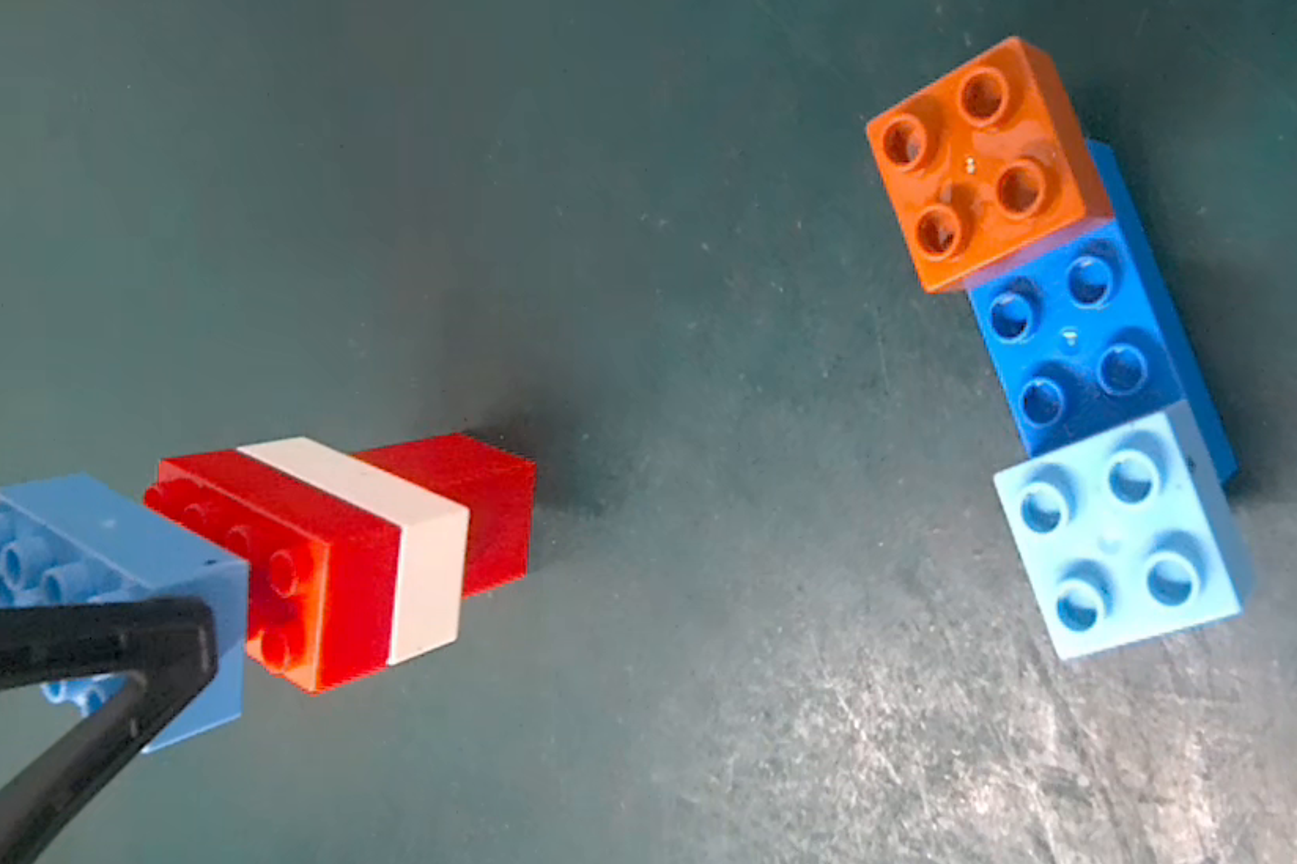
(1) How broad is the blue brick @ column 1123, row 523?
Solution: 34 mm
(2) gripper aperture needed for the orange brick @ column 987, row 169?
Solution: 34 mm
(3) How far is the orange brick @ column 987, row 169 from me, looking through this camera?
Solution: 185 mm
